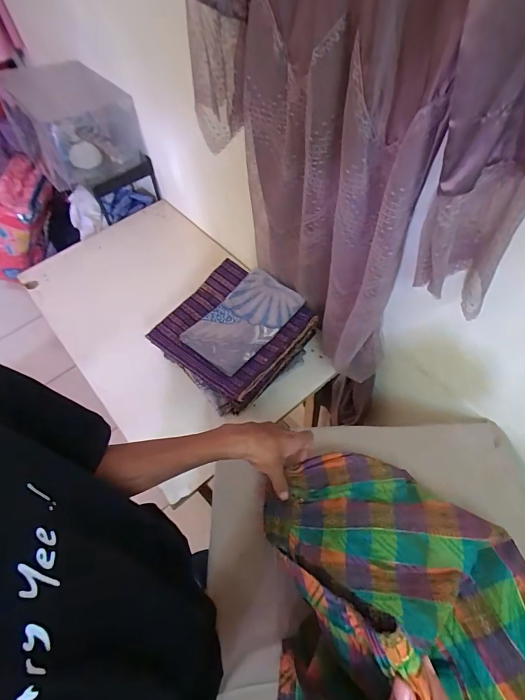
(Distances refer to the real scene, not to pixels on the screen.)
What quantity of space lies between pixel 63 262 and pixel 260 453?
852 millimetres

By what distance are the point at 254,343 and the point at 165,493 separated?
33.2cm

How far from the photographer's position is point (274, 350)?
0.752 meters

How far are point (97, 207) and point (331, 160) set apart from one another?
3.001 ft

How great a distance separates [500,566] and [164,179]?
1346mm

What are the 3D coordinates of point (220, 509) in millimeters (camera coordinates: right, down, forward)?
(-64, 241, 567)

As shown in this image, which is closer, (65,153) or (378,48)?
(378,48)

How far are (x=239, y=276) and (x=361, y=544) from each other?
0.556 metres

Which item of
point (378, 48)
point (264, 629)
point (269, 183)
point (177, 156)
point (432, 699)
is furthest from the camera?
point (177, 156)

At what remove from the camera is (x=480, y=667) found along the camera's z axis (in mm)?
432

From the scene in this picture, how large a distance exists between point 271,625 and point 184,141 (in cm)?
117.2

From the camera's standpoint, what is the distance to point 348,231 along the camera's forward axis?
554mm

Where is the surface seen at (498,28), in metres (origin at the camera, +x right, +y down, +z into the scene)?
(0.171, -0.233, 0.273)

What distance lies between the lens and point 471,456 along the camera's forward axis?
24.43 inches

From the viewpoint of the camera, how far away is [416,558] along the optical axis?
0.494m

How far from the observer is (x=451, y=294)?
0.518m

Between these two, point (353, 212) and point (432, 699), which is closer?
point (432, 699)

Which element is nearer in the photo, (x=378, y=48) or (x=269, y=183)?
(x=378, y=48)

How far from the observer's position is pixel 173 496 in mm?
714

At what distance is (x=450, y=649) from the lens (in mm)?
457

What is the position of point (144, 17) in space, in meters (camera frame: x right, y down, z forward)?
(-0.225, -0.636, 0.718)

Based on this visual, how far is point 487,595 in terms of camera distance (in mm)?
472

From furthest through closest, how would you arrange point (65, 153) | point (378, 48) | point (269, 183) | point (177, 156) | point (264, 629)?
point (177, 156) → point (65, 153) → point (269, 183) → point (264, 629) → point (378, 48)
